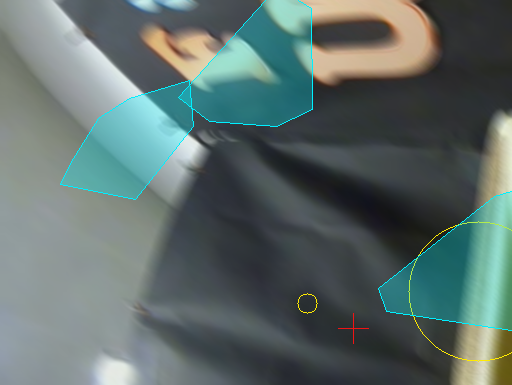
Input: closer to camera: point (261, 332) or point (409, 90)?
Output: point (409, 90)
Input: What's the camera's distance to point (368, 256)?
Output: 100.8 centimeters
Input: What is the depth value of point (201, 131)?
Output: 163.8 centimeters
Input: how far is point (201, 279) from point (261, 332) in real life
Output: 30.1 centimeters
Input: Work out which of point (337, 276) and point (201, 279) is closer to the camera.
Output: point (337, 276)
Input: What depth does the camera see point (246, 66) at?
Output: 103.6 centimeters
